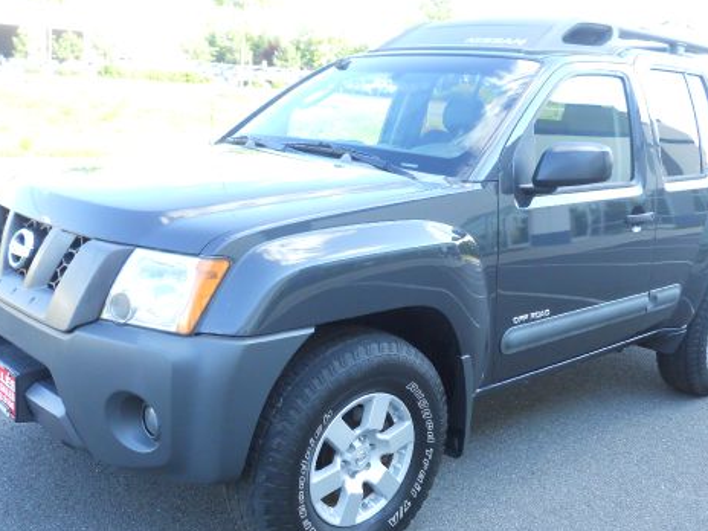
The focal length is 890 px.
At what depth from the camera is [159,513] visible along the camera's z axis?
3.34 metres

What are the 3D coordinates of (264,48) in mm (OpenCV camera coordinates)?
(-7772, -18959, 78267)

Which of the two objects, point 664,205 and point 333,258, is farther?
point 664,205

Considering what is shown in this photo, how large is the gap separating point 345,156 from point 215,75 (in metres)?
51.4

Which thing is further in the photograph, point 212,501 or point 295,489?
point 212,501

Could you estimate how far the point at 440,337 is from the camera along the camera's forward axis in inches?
129

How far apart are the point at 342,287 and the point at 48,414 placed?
100cm

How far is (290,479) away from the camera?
2.75 m

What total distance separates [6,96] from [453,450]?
2662 centimetres

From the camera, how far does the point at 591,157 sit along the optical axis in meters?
3.28

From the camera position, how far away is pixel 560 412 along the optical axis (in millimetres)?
4587

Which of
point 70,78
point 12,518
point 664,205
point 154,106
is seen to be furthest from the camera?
point 70,78

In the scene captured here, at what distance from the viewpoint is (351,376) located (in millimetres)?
2815

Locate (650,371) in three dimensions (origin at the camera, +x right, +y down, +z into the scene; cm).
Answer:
(181, 65, 537)

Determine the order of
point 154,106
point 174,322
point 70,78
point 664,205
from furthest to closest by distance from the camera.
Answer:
point 70,78 → point 154,106 → point 664,205 → point 174,322

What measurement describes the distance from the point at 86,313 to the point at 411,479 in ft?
4.17

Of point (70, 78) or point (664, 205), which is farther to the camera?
point (70, 78)

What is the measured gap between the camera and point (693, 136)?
4.47 m

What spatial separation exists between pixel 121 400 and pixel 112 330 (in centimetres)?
21

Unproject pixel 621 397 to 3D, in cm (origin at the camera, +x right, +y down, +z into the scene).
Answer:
(149, 73, 489)

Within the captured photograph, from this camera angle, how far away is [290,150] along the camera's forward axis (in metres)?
3.85

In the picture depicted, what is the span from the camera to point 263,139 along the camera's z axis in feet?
13.4

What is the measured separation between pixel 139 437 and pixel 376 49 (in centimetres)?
254
